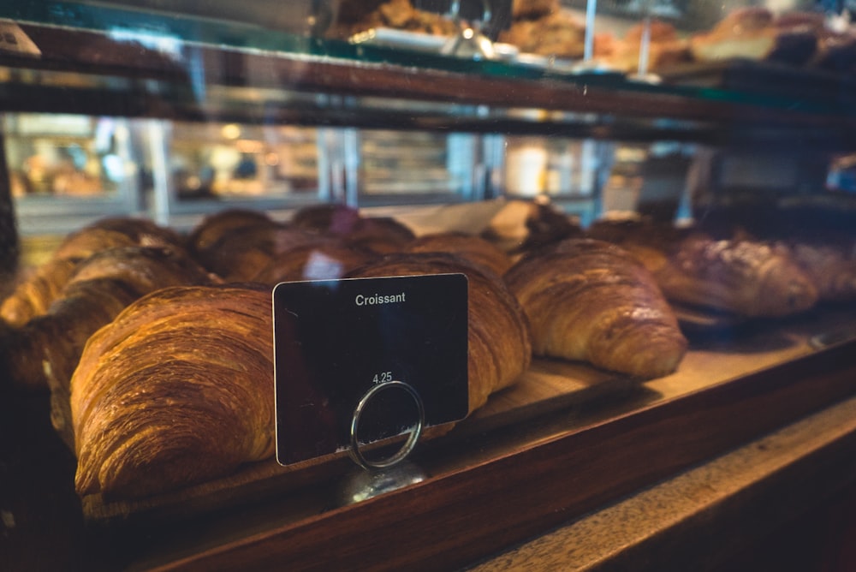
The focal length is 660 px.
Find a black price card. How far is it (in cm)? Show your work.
Location: (367, 358)
Endpoints: (276, 402), (466, 312)
Span in pixels = √((466 - 276)² + (402 - 312)²) = 210 px
Real span ≈ 8.5 cm
Depth = focal length · real span / span in pixels = 660 · 8.5 / 210 = 26.7 cm
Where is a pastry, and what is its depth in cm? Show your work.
Location: (175, 392)
Endpoints: (78, 491), (270, 294)
Span in pixels = √((270 - 78)² + (491 - 294)²) = 275 px
Real span ≈ 10.9 cm
Depth = focal length · real span / span in pixels = 660 · 10.9 / 275 = 26.2 cm
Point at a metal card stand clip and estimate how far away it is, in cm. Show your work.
Location: (387, 466)
Endpoints: (367, 498), (405, 383)
Span in pixels = √((405 - 367)² + (498 - 383)²) = 121 px
Real span ≈ 5.2 cm
Depth = focal length · real span / span in pixels = 660 · 5.2 / 121 = 28.4 cm
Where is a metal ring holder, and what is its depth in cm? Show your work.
Location: (406, 444)
Endpoints: (366, 469), (406, 384)
Span in pixels = √((406 - 366)² + (469 - 384)²) = 94 px
Real span ≈ 4.0 cm
Depth = focal length · real span / span in pixels = 660 · 4.0 / 94 = 28.1 cm
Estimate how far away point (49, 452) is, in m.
0.303
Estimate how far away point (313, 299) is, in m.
0.251
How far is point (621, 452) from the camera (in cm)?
34.9
